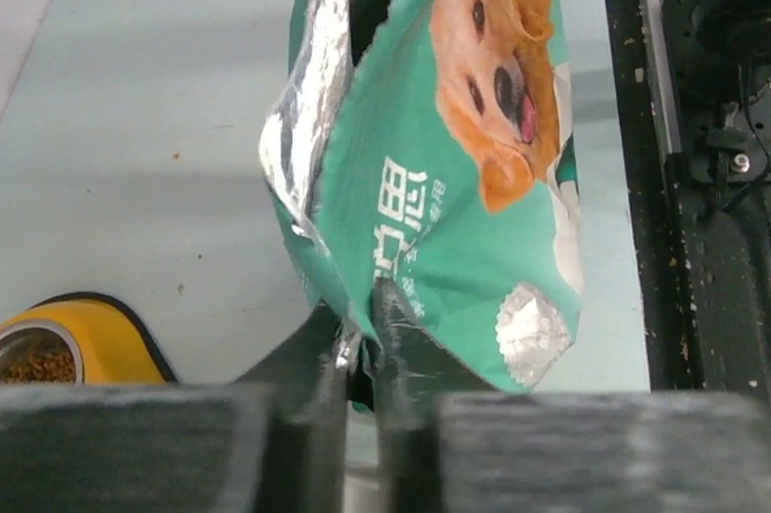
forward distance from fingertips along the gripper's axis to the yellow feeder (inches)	5.6
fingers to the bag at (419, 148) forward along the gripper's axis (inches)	2.0
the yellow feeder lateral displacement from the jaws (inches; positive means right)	-9.7
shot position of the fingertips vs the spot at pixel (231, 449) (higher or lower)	higher
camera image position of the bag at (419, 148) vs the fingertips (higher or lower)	higher
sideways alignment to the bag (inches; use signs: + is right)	0.7
